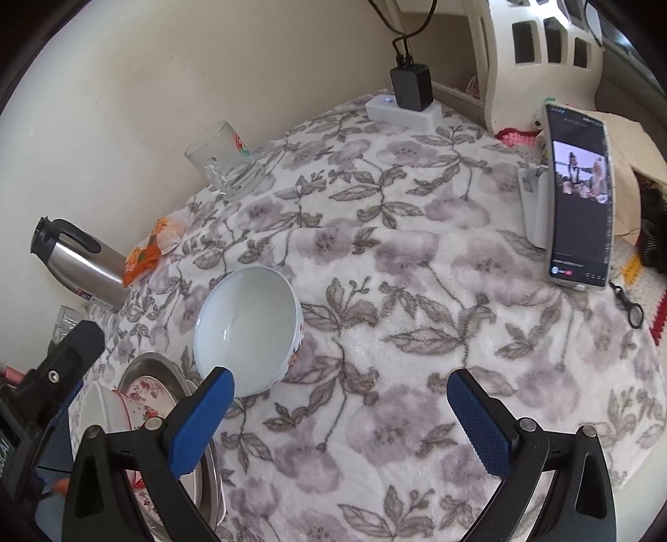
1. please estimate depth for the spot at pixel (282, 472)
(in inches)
7.4 inches
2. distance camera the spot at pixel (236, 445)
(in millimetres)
214 millimetres
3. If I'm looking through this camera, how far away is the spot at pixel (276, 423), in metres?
0.211 metres
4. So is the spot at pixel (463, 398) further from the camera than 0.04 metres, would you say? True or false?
true
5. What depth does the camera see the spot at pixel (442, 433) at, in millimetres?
164 millimetres
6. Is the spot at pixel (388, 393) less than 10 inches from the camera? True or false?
true
